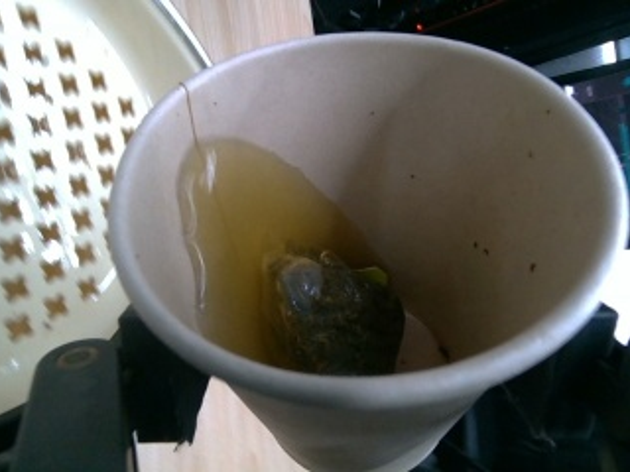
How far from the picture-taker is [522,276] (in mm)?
83

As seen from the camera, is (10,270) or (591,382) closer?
(591,382)

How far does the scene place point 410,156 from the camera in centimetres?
10.5

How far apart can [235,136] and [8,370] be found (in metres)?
0.090

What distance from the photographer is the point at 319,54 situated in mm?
89

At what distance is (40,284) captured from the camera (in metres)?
0.126

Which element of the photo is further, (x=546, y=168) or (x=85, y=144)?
(x=85, y=144)

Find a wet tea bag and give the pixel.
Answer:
(333, 313)

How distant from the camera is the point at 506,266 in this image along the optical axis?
8.9 centimetres

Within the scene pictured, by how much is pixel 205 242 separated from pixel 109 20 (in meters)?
0.104

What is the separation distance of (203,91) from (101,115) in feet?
0.280

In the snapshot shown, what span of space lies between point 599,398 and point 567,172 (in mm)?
38

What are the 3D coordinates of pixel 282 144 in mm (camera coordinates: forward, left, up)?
(102, 8, 22)

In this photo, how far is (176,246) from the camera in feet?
0.264

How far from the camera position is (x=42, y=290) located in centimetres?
12.6

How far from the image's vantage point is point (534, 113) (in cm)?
7.6

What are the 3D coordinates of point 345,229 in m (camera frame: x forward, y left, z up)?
(0.136, -0.010, 0.002)

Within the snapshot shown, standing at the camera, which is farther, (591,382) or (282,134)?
(282,134)

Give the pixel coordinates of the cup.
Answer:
[367, 244]
